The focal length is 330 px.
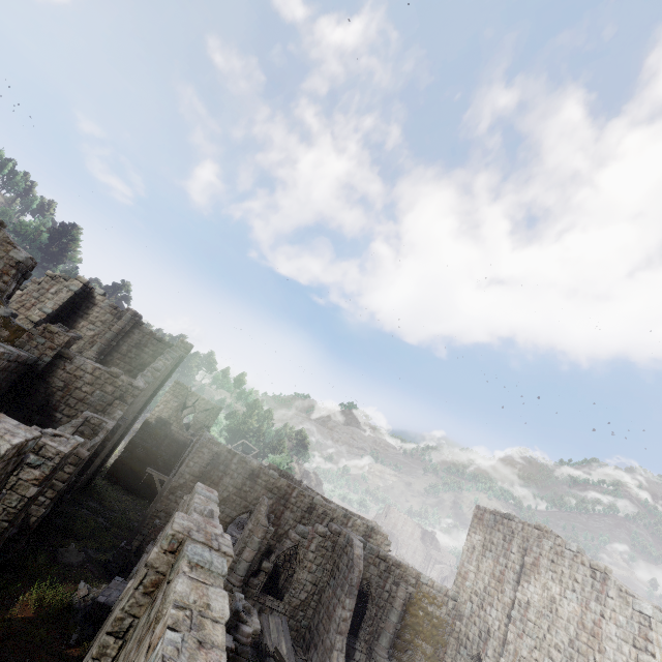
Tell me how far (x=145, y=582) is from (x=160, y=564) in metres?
0.33

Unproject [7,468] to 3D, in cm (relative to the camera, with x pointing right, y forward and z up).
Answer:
(-552, 565, -234)

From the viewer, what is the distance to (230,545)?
21.8ft

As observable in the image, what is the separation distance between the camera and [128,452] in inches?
1273

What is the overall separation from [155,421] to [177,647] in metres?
35.2

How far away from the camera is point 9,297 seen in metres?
19.6

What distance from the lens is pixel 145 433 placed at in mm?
33250

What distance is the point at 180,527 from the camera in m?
6.23

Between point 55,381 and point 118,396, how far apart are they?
314 cm

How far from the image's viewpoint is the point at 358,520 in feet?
82.9

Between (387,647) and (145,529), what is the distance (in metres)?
16.1

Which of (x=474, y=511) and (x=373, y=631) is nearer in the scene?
(x=373, y=631)

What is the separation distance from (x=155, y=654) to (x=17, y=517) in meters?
9.40

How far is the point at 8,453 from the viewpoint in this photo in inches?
206

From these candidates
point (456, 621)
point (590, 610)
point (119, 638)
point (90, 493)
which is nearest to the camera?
point (119, 638)

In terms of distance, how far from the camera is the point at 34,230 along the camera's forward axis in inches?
1929

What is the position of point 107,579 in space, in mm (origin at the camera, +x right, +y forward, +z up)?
(-10682, 15789, -11866)

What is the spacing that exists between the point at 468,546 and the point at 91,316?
34.3 meters

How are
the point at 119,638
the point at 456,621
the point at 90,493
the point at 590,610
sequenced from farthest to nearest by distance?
the point at 90,493 > the point at 456,621 > the point at 590,610 > the point at 119,638

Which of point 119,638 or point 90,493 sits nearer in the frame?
point 119,638

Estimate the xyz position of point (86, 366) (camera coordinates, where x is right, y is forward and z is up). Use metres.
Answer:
(-13.79, 18.66, -2.01)

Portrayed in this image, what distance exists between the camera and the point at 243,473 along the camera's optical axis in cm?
2316

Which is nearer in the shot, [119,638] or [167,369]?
[119,638]
